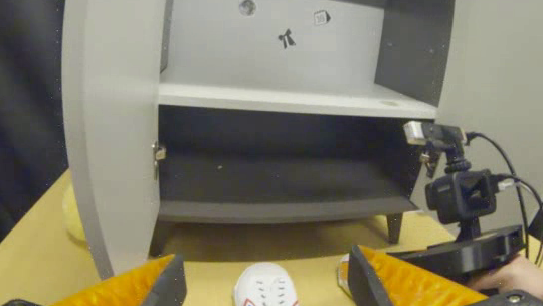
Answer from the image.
From the camera, how far is the spot at pixel 291,155 in millimetres?
751 mm

What's the depth to the spot at pixel 224,82 in millimetres?
578 mm

How much distance lies between the spot at pixel 111,167 and the spot at pixel 496,39, point to point in millimetres?
545 mm

